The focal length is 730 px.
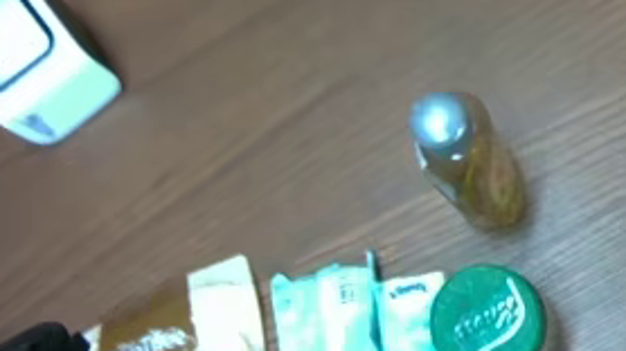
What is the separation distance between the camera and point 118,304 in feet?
2.044

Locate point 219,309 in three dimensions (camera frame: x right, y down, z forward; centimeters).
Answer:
(-6.2, 9.4, 56.0)

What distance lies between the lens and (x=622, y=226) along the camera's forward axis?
474 millimetres

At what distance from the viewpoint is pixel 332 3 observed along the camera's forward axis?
61.6 cm

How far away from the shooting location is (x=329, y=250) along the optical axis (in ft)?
1.837

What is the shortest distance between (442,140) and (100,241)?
366mm

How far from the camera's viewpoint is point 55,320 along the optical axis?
2.112ft

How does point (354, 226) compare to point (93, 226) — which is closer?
point (354, 226)

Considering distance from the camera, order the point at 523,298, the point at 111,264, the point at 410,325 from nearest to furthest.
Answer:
the point at 523,298
the point at 410,325
the point at 111,264

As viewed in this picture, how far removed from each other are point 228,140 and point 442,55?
18.8 centimetres

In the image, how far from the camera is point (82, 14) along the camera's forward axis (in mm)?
725

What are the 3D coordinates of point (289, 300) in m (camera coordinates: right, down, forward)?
(-0.013, 0.086, 0.539)

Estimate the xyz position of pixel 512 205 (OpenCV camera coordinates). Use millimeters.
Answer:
(134, 21, 479)

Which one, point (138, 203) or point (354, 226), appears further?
point (138, 203)

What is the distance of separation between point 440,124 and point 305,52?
0.867 feet

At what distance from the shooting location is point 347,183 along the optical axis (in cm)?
56.8

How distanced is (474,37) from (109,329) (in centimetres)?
34.4

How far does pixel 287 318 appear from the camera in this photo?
533 millimetres

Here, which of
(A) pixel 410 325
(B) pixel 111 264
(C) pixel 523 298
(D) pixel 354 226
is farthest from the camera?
(B) pixel 111 264

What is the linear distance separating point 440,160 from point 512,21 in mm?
211

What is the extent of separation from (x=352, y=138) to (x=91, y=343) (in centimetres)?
23.7

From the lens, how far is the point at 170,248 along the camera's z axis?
61.8 cm

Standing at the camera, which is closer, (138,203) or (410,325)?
(410,325)
